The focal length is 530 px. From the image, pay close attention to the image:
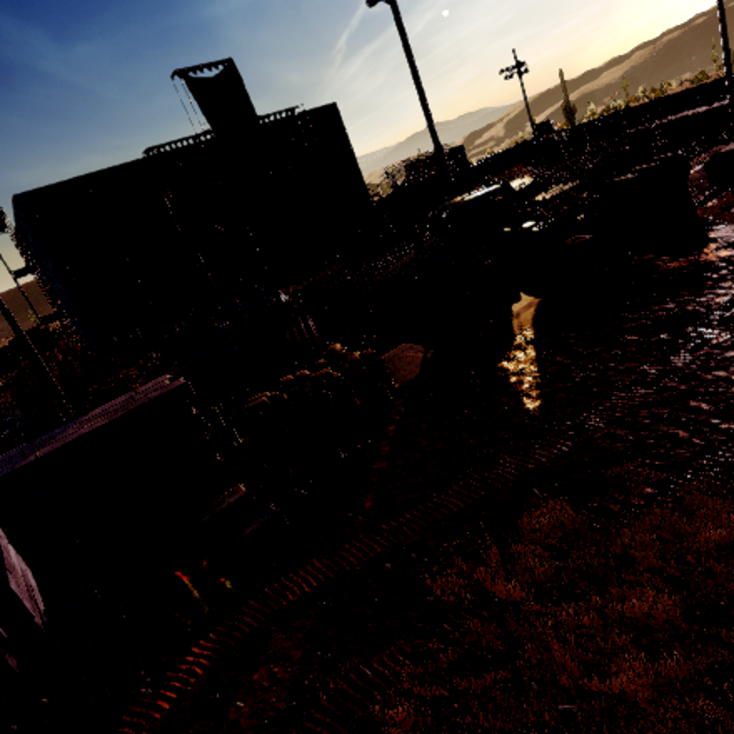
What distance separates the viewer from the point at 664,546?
6.96 metres

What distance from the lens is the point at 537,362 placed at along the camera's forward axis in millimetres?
13469

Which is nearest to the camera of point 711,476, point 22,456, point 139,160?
point 711,476

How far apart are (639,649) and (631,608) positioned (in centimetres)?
49

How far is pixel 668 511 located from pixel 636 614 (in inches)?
69.3

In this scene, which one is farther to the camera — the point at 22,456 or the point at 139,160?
the point at 139,160

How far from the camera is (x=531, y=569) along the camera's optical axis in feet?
24.0

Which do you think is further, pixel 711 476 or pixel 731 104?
pixel 731 104

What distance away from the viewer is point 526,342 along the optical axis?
587 inches

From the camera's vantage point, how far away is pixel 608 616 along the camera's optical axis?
248 inches

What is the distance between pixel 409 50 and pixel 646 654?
57.6 feet

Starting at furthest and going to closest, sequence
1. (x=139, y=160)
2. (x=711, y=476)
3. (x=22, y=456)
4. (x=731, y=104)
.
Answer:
(x=139, y=160) → (x=731, y=104) → (x=22, y=456) → (x=711, y=476)

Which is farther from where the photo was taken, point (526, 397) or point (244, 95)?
point (244, 95)

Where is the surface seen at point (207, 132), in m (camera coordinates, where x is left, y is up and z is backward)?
(10.68, 16.04, -37.16)

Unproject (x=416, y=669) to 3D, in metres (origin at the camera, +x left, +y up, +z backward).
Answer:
(-0.65, -3.81, -6.73)

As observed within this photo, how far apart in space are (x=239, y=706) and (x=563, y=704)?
426 centimetres

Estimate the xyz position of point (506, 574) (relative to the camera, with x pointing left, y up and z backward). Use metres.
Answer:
(-2.00, -2.92, -7.43)

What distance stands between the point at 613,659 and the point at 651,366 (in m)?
7.17

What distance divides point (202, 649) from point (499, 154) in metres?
66.7

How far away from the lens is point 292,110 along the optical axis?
137ft

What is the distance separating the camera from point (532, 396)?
1201 centimetres

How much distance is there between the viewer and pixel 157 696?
8113 millimetres

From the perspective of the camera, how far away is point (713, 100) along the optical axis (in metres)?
51.7
